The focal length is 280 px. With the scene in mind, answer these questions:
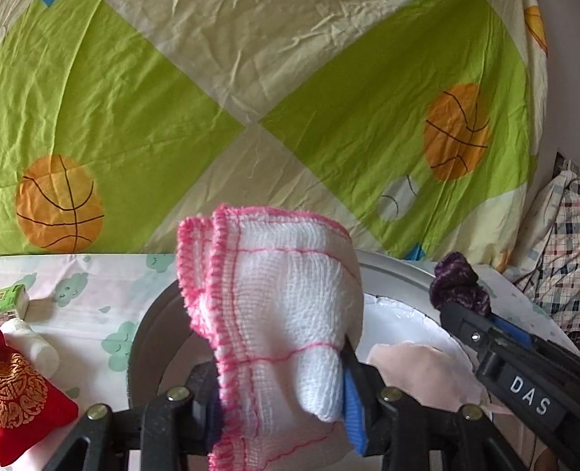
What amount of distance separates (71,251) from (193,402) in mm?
368

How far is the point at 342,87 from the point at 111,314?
1.164ft

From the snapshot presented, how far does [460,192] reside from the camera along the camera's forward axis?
384 mm

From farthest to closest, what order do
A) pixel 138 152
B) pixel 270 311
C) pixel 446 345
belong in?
pixel 138 152, pixel 446 345, pixel 270 311

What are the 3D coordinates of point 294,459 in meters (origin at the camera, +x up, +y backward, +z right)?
(-0.083, -0.079, 0.002)

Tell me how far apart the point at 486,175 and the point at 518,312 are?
0.751ft

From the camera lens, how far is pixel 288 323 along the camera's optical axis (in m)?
0.098

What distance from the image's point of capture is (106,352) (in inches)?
7.32

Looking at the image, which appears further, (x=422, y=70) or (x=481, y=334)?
(x=422, y=70)

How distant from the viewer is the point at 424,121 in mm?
331

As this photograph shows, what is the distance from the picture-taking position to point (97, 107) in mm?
222

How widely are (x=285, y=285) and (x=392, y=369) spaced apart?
0.146 metres

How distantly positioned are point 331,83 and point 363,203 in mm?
167

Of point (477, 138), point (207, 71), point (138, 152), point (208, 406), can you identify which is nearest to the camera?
point (208, 406)

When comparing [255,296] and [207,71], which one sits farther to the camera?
[207,71]

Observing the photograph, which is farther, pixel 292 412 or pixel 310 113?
pixel 310 113

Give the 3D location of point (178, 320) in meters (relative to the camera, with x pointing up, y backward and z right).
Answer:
(-0.064, -0.193, -0.086)

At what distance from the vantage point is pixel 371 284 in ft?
0.930

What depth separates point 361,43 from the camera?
0.258m

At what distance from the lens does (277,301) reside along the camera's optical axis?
0.332 ft

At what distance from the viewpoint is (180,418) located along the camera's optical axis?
2.39 inches

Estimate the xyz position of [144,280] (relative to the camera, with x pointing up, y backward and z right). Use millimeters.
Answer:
(-49, -293, -171)

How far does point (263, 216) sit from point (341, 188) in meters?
0.254
